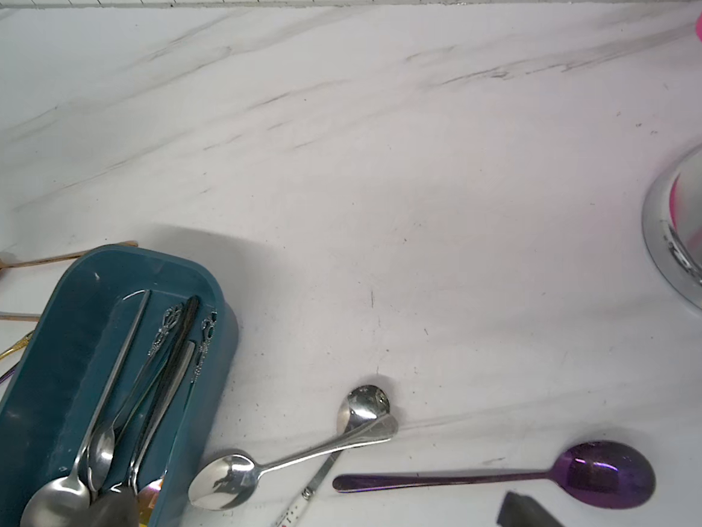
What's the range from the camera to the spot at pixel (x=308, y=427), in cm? It's about 32.1cm away.
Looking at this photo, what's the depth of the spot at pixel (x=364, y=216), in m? That's 0.387m.
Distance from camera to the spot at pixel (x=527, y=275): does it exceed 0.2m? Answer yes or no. Yes
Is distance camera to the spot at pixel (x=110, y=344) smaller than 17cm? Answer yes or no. No
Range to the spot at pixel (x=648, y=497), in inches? Somewhere near 10.3in.
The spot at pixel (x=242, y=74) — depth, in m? Looks like 0.482m.
